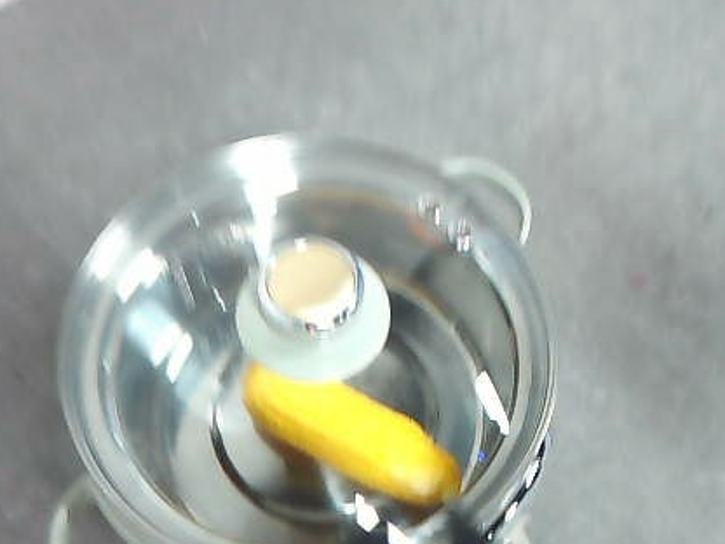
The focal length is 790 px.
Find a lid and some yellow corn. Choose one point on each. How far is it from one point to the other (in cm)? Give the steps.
Lid: at (164, 300), depth: about 42.0 cm
Yellow corn: at (351, 435), depth: about 42.5 cm
Difference in the image plane: about 12.2 cm
Depth difference = 42.5 - 42.0 = 0.5 cm
Distance = sqrt(difference in the image plane^2 + depth difference^2) = sqrt(12.2^2 + 0.5^2) = 12.2 cm
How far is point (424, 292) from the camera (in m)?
0.494
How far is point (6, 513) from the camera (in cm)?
48.7
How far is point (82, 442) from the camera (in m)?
0.366
